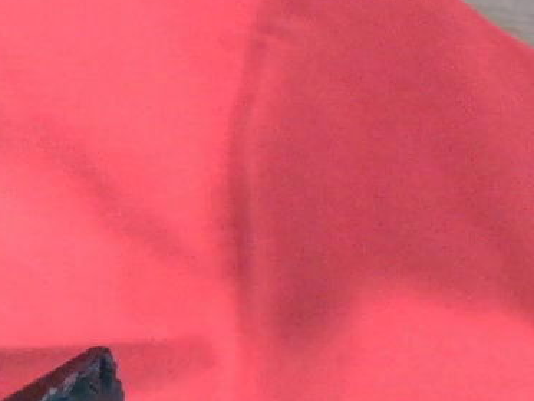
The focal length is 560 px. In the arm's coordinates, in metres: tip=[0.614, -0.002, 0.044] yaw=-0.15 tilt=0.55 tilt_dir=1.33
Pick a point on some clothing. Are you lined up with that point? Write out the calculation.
Clothing: at (188, 130)
Where the gripper would land: (329, 339)
Offset right in the picture ≈ -0.030 m
Offset up in the picture ≈ 0.047 m
Picture right, in the arm's axes = (cos(yaw), sin(yaw)) = (cos(-0.15), sin(-0.15)) = (0.989, -0.149)
Picture up, in the arm's axes = (-sin(yaw), cos(yaw)) = (0.149, 0.989)
Move = offset right * picture right + offset up * picture up = -0.030 * (0.989, -0.149) + 0.047 * (0.149, 0.989) = (-0.023, 0.051) m
Target = tip + move = (0.614, -0.002) + (-0.023, 0.051) = (0.591, 0.049) m
Length of the move = sqrt((-0.023)^2 + 0.051^2) = 0.056 m
Lined up (within 0.02 m)? 0.056 >= 0.02, so no
